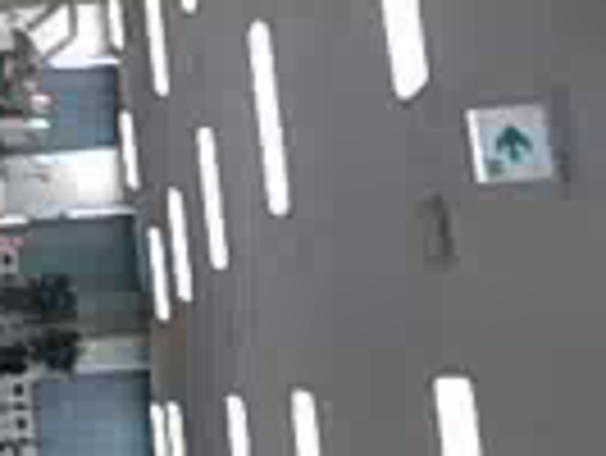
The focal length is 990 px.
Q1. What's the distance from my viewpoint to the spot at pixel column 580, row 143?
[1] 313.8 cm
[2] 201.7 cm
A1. 1

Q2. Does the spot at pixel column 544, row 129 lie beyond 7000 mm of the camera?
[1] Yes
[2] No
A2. 2

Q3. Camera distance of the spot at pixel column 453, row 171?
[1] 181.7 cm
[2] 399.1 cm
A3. 2

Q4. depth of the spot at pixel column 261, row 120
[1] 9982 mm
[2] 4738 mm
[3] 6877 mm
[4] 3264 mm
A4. 3

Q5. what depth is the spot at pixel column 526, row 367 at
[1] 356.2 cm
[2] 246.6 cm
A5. 1

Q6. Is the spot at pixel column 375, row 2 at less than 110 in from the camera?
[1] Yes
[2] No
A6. 2

